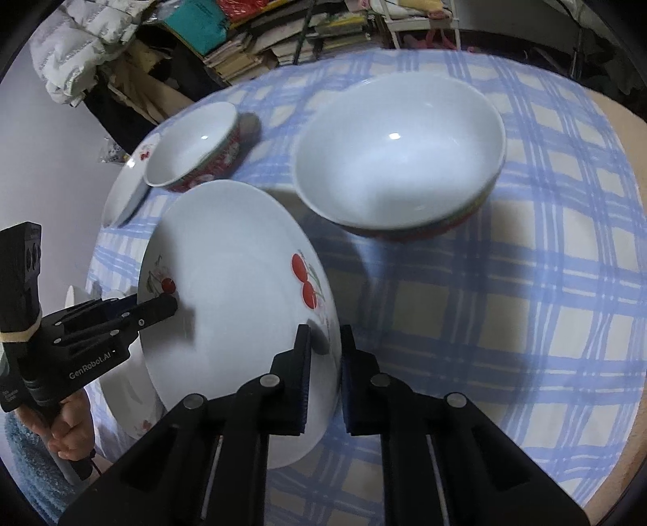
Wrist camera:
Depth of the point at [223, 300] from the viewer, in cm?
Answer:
Depth: 16.4 cm.
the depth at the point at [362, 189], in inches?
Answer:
Maybe 5.8 in.
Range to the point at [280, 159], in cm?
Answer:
Approximately 18.5 cm.
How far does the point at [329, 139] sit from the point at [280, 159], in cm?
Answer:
About 6.1 cm.
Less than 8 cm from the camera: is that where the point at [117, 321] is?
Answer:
No
